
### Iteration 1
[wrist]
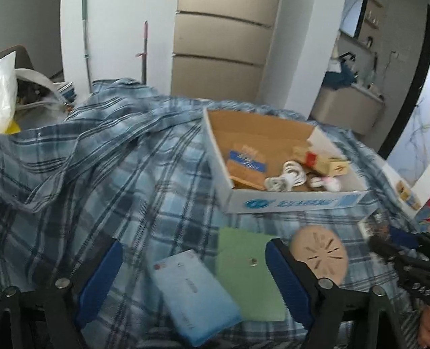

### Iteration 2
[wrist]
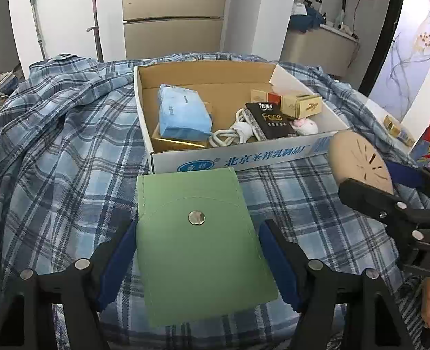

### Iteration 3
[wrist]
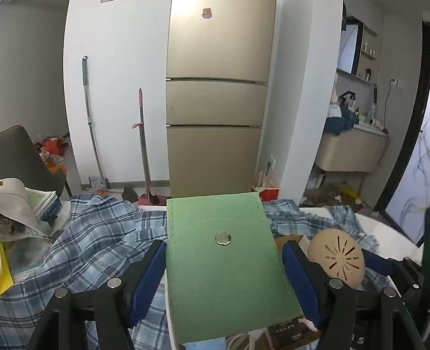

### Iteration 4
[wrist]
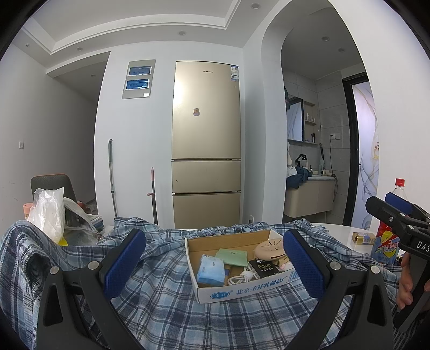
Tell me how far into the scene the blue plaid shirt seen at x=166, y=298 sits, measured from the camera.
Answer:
22.2 centimeters
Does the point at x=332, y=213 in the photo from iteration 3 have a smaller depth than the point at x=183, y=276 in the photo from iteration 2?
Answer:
no
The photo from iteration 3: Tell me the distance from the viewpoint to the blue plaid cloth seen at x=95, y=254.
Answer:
27.8 centimeters
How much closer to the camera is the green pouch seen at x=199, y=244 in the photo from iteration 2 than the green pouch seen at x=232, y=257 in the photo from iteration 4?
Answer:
22.3 centimeters
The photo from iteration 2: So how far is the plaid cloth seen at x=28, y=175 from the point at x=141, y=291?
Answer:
16.4 centimeters
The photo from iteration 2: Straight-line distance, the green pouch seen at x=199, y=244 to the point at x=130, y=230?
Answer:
3.8 centimeters
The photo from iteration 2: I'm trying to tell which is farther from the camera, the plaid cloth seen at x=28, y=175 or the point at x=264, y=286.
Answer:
the plaid cloth seen at x=28, y=175
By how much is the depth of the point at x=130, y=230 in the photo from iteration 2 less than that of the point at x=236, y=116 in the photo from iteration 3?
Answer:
93.6 centimeters
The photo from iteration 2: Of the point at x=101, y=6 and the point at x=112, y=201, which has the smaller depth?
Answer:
the point at x=112, y=201
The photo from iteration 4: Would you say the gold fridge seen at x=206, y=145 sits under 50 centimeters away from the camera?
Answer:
no
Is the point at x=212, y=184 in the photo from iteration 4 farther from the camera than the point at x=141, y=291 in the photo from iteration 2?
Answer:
yes
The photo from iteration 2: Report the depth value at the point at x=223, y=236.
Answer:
11.7 centimeters
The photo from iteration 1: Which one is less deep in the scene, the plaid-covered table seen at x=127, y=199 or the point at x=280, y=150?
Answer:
the plaid-covered table seen at x=127, y=199
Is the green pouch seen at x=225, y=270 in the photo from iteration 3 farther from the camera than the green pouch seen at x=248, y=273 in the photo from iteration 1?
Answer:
no
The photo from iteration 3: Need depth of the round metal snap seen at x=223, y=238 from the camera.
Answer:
11.9 centimeters
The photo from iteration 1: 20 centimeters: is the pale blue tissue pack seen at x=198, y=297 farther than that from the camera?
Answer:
no
